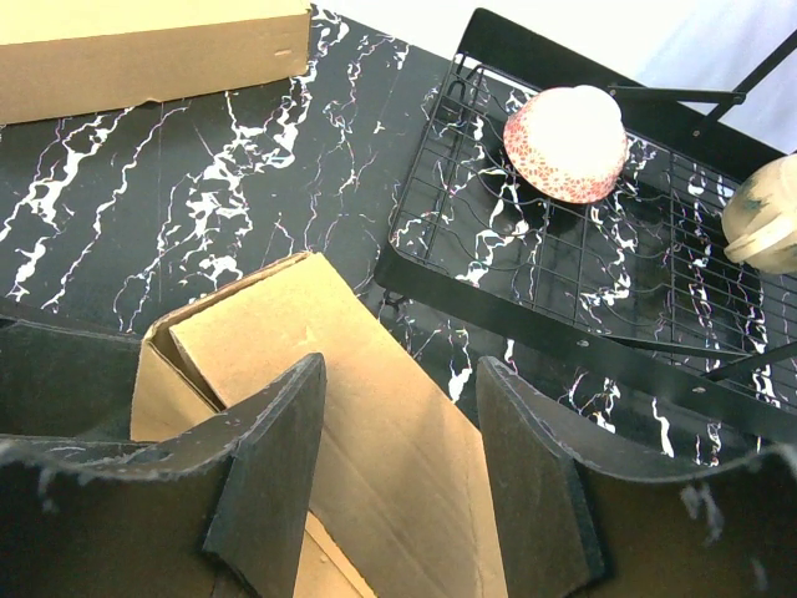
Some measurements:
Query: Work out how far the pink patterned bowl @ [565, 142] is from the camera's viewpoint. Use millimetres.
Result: 408
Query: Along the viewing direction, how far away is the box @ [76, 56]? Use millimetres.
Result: 337
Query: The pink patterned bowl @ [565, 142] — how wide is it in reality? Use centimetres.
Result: 9.8
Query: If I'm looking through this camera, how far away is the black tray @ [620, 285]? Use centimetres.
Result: 44.4
